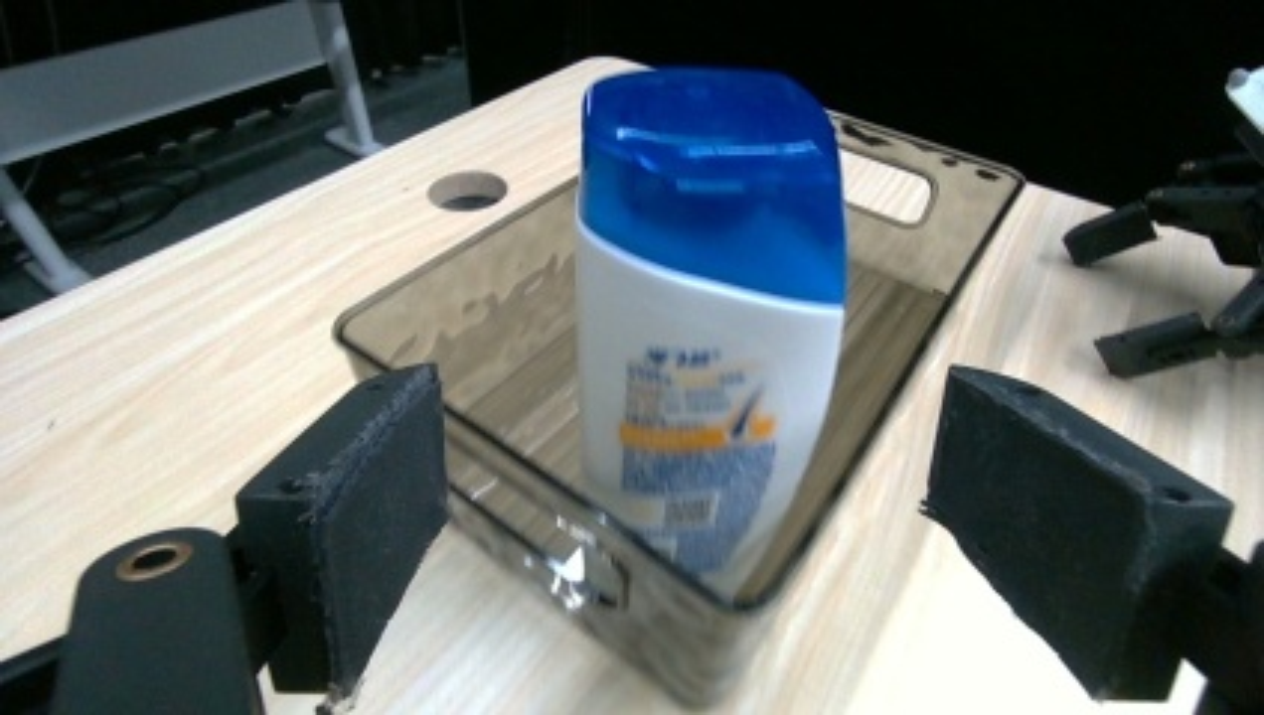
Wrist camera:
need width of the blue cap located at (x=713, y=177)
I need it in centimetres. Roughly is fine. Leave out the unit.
4
